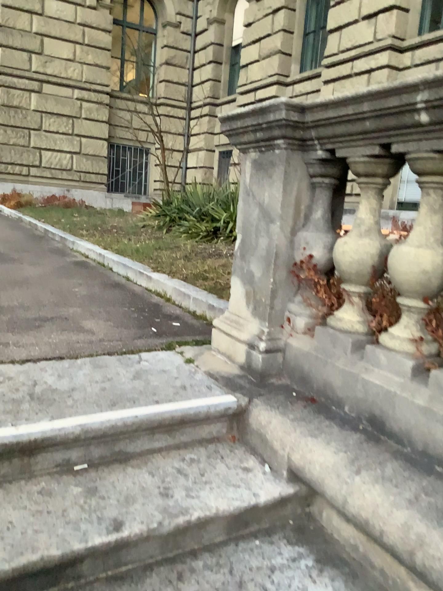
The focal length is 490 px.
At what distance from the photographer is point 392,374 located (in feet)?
4.99

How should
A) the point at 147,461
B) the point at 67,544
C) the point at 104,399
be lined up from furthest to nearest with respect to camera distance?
the point at 104,399 > the point at 147,461 > the point at 67,544

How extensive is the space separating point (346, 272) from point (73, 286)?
2.36 metres

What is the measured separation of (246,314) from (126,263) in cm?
245

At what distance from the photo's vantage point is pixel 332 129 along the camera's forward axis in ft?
5.49

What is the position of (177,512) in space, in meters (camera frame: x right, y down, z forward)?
(-0.12, 0.62, 1.36)

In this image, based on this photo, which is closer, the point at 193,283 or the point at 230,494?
the point at 230,494

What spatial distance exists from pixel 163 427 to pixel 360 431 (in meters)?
0.65

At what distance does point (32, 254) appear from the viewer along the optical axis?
15.6ft

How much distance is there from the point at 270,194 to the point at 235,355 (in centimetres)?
70

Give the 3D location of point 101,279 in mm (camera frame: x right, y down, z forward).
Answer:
(-952, -77, 3902)

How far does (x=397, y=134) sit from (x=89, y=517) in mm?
1397

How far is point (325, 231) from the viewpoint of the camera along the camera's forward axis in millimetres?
1938

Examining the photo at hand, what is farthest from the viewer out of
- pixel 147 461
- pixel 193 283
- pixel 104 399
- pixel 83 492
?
pixel 193 283

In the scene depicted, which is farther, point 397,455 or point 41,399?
point 41,399

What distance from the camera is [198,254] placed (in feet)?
14.6

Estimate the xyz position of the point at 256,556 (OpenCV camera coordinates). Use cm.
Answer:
(10, 78, 142)

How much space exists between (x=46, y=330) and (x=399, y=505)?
181cm

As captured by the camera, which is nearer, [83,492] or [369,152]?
[83,492]

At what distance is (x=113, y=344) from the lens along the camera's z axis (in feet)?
7.50

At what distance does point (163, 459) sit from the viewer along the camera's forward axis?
1601mm

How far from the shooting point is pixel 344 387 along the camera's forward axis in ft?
5.46

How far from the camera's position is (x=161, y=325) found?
2656 mm
